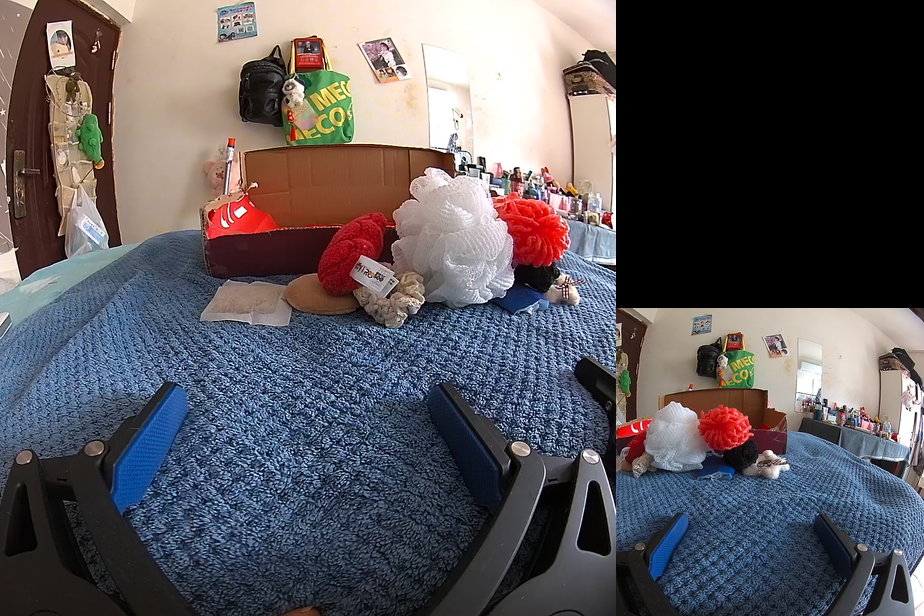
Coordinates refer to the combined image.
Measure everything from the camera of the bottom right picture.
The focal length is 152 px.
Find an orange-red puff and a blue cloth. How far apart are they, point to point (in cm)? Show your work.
Orange-red puff: pixel (725, 427), depth ≈ 14.8 cm
Blue cloth: pixel (715, 471), depth ≈ 16.9 cm
Difference across the image ≈ 4.7 cm
Depth difference = 16.9 - 14.8 = 2.1 cm
Distance = √(difference across the image² + depth difference²) = √(4.7² + 2.1²) = 5.1 cm
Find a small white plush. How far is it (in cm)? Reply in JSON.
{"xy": [768, 467], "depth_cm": 18.1}
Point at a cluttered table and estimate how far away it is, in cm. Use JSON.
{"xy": [862, 429], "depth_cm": 109.2}
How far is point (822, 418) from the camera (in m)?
1.324
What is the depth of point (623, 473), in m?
0.166
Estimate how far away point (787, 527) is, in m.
0.102
